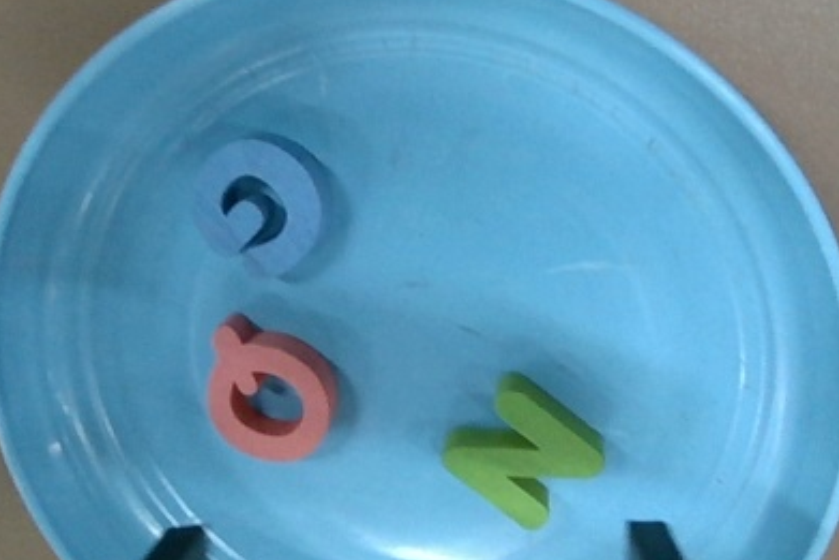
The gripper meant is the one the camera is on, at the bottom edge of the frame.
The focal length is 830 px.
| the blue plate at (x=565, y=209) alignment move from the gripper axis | Right: 1.3 inches, up: 2.6 inches. |
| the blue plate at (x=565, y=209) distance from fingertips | 3.1 inches. |
